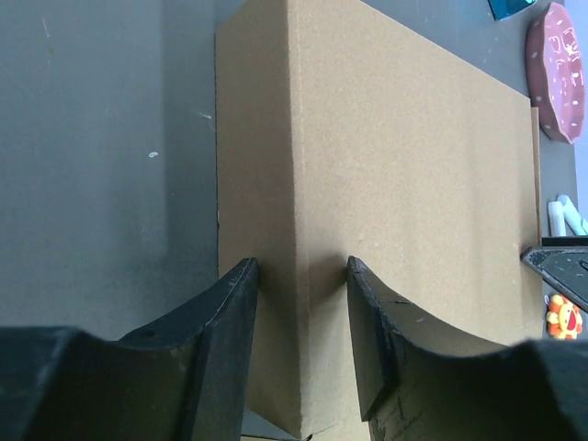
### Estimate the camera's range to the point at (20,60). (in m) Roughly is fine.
I'd say 0.13 meters.

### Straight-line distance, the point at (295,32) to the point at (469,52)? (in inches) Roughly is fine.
That's roughly 12 inches.

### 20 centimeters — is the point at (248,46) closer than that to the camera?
Yep

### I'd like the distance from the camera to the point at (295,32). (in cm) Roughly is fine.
Looks like 14 centimeters.

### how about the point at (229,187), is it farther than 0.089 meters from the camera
Yep

